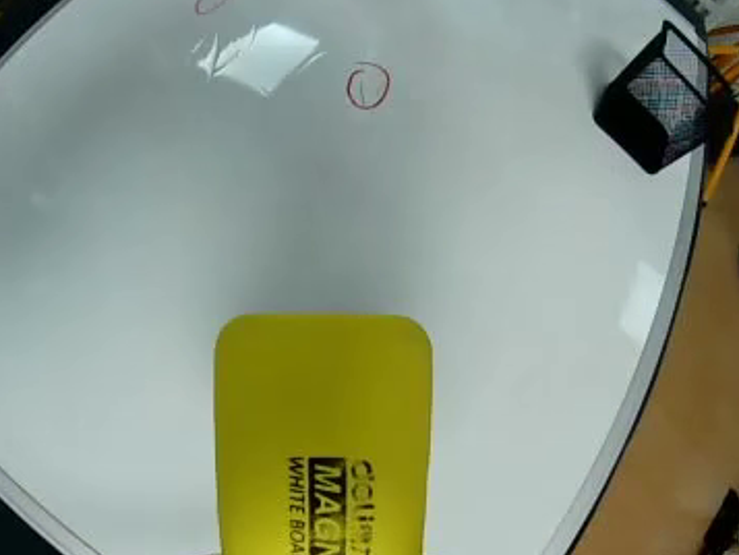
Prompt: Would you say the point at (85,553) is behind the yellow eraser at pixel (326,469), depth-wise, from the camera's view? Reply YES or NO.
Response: YES

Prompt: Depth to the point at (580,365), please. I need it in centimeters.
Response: 25.5cm

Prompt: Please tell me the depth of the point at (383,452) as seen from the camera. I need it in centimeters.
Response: 8.7cm

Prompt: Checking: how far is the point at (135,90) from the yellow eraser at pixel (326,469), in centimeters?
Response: 29.4cm

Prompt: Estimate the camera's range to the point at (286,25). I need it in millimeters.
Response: 291mm

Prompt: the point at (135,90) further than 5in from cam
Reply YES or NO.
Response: YES

